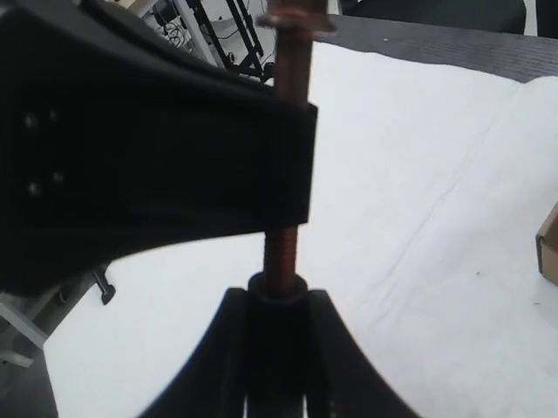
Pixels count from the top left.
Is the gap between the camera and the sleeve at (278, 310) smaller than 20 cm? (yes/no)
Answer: yes
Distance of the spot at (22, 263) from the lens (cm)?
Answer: 9.4 cm
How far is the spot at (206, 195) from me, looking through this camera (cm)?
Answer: 9.5 cm
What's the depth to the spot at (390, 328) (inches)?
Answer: 13.6 in
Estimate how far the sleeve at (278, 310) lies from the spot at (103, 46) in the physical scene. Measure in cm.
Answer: 6.6 cm
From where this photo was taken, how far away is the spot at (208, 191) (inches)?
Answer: 3.7 in
